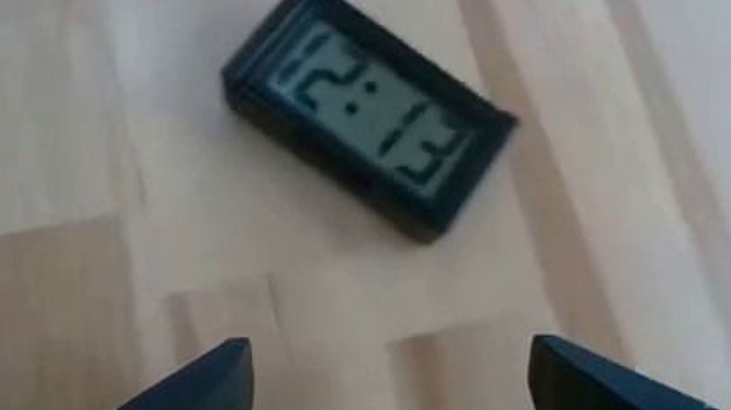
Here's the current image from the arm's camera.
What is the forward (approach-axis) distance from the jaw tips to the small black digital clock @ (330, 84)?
Approximately 4.1 centimeters.
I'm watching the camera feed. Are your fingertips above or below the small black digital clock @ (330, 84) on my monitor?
The fingertips appear below the small black digital clock @ (330, 84) in the image.
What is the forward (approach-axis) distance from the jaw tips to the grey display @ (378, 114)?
Approximately 3.9 centimeters.
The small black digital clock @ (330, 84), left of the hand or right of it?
It's left for the small black digital clock @ (330, 84).
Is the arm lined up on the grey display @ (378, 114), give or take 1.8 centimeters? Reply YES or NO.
NO
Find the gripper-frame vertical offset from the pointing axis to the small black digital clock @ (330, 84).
The TCP, moving up or down in gripper coordinates to center on the small black digital clock @ (330, 84), needs to go 4.7 centimeters up.
